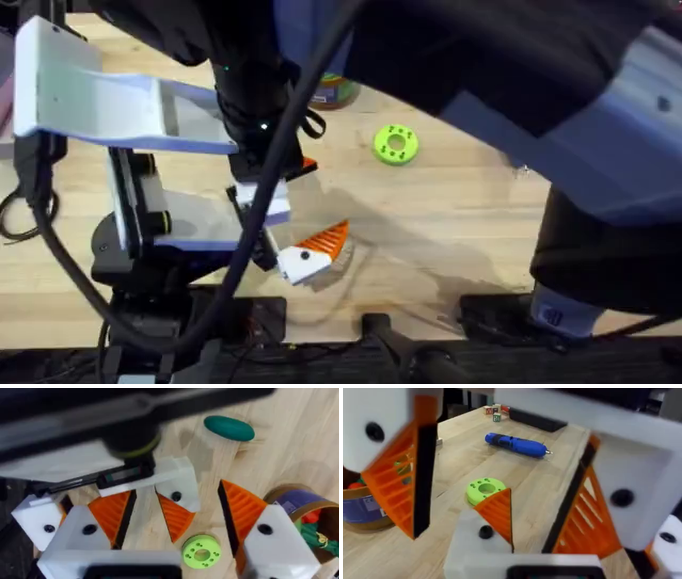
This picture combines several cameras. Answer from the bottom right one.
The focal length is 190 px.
> Okay, the bucket seen at [364, 510] versus the blue screwdriver seen at [515, 443]: which one's closer to the camera?
Options: the blue screwdriver | the bucket
the bucket
> Okay, the surface at [549, 450] versus the surface at [352, 409]: which one's closer to the camera?
Options: the surface at [352, 409] | the surface at [549, 450]
the surface at [352, 409]
> Okay, the surface at [371, 398] versus the surface at [572, 405]: which one's closer to the camera?
Options: the surface at [572, 405] | the surface at [371, 398]
the surface at [572, 405]
> Okay, the surface at [472, 522] versus the surface at [452, 454]: which one's closer to the camera?
Options: the surface at [452, 454] | the surface at [472, 522]
the surface at [472, 522]
> Can you tell how far the white holder block seen at [472, 544] is from the camera?
Options: 11.7 cm | 23.5 cm | 5.8 cm
11.7 cm
